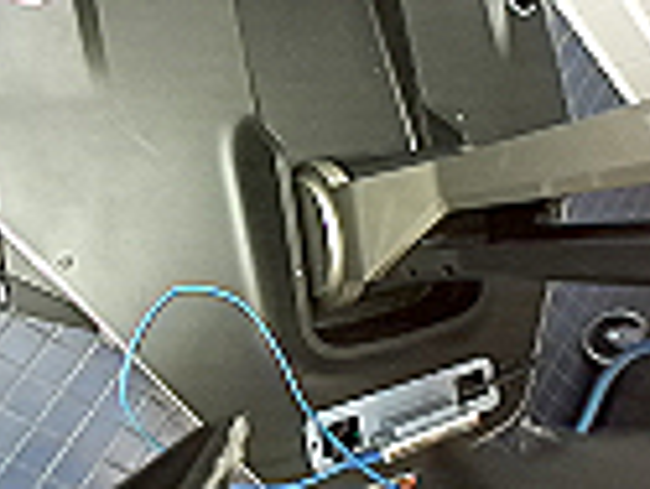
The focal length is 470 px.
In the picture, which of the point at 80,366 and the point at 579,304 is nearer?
the point at 80,366

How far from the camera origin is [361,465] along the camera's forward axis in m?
0.39

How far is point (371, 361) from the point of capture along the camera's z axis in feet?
1.44

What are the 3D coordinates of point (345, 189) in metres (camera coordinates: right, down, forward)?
(0.014, -0.038, 0.334)

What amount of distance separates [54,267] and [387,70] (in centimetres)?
39.7

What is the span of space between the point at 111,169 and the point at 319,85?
0.23 metres

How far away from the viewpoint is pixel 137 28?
388mm

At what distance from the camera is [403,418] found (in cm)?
44.4

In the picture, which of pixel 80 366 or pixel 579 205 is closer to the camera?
pixel 80 366

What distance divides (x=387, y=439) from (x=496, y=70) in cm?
43.0

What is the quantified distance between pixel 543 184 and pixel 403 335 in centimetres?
23.4

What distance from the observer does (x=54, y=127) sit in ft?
1.14

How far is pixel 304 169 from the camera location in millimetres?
382

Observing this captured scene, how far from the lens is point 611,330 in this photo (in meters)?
1.09

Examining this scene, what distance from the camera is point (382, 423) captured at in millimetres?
434

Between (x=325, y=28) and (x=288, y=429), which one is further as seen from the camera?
(x=325, y=28)

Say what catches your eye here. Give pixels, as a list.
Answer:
- blue cable (189, 288)

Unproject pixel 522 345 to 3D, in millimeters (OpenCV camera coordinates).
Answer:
(215, 111, 523)
